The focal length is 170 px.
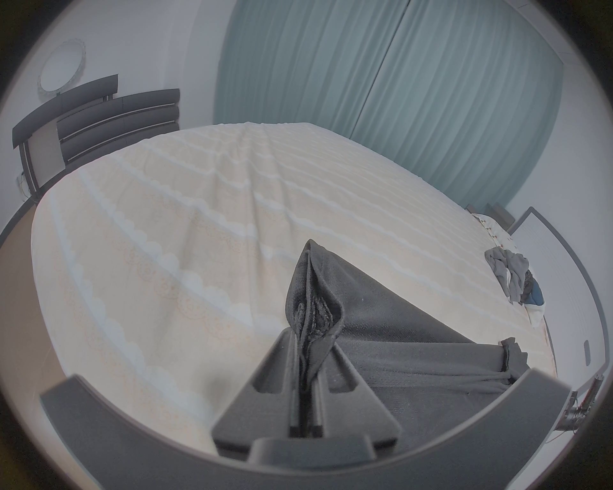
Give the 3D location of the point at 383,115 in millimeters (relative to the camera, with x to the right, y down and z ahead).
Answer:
(629, -1046, 1050)

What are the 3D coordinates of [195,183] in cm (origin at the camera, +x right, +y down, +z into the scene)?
(-15.8, -9.0, 20.5)

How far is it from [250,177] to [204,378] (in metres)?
0.267

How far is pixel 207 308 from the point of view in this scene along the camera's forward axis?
0.374 feet

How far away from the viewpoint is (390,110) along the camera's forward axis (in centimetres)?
100.3

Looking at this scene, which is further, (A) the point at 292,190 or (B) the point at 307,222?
(A) the point at 292,190

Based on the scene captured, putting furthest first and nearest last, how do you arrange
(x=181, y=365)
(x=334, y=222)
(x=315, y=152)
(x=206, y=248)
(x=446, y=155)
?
(x=446, y=155)
(x=315, y=152)
(x=334, y=222)
(x=206, y=248)
(x=181, y=365)

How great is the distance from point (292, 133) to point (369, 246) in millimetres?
627

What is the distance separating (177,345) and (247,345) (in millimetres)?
52

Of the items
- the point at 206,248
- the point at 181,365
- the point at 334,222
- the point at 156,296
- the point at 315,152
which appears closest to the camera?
the point at 181,365

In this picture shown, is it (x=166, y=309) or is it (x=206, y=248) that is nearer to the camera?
(x=166, y=309)

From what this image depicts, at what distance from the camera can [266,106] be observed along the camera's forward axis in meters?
1.290

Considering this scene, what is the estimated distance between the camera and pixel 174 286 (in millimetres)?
114

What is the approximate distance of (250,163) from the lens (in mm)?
295

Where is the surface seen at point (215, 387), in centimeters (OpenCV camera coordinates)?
(-6.1, 9.6, 8.1)

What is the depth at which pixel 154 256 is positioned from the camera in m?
0.121

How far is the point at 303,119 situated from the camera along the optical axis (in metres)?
1.282

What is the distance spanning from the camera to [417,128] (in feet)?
3.275

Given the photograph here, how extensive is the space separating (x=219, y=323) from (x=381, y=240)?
240 mm

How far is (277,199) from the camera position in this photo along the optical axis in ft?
0.774

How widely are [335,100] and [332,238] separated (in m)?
1.507

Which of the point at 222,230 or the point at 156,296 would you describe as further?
the point at 222,230

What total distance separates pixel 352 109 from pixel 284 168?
1317 mm
